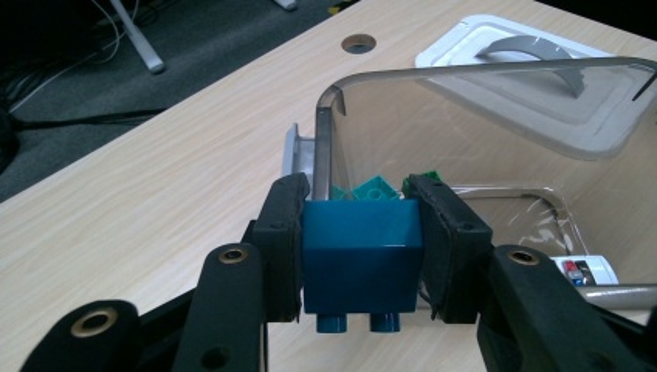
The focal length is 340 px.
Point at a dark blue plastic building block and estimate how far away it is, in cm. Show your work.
Pixel: (361, 253)
Endpoints: (362, 202), (362, 312)
Span in the image = 312 - 202 = 110 px
Actual span ≈ 3.2 cm
Distance from the camera = focal length · actual span / span in the image = 340 · 3.2 / 110 = 9.9 cm
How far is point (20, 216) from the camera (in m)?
0.362
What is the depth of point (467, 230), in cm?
7.5
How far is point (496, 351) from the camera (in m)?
0.067
